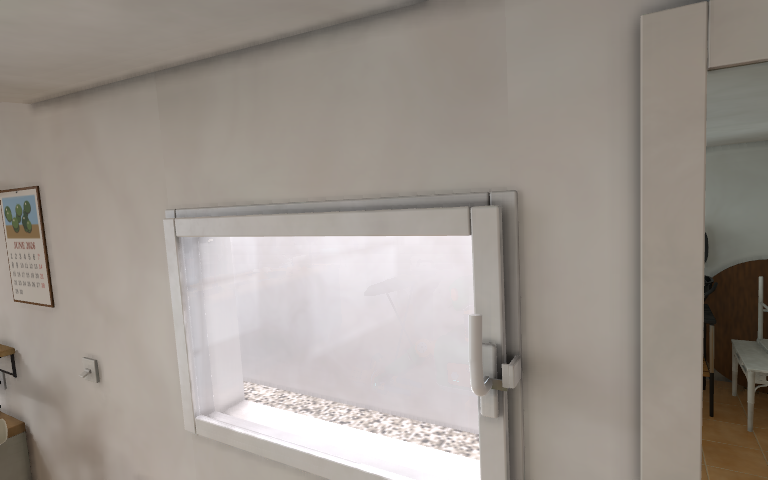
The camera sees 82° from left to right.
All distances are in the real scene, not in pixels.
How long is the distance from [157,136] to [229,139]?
0.282 m

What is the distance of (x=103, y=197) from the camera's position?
4.510 ft

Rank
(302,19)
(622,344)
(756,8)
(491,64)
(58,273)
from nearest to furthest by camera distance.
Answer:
(756,8)
(622,344)
(491,64)
(302,19)
(58,273)

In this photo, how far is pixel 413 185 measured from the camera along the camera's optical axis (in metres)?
0.838

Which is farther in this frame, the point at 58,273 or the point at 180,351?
the point at 58,273

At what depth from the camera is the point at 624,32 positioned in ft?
2.106

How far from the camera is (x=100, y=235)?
1.408 metres

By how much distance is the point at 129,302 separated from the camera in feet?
4.487

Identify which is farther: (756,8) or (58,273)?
(58,273)

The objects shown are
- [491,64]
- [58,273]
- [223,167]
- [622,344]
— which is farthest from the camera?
[58,273]

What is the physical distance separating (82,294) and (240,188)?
861 millimetres

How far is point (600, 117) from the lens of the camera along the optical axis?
0.670 m

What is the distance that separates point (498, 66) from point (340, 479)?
35.12 inches

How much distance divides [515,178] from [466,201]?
9.2 cm

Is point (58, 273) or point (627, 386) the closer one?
point (627, 386)

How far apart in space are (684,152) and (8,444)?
2474 millimetres

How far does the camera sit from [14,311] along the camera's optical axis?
179.5 cm

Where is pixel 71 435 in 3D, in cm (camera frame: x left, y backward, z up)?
(116.9, -166.5, -73.2)

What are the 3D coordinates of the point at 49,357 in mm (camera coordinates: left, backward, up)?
(1266, -1684, -445)

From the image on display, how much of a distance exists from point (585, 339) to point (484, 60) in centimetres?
48.8

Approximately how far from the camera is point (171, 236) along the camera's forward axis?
1.177 m

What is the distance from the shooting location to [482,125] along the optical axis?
760 millimetres

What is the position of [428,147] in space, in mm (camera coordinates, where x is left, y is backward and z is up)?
(-81, -815, 169)
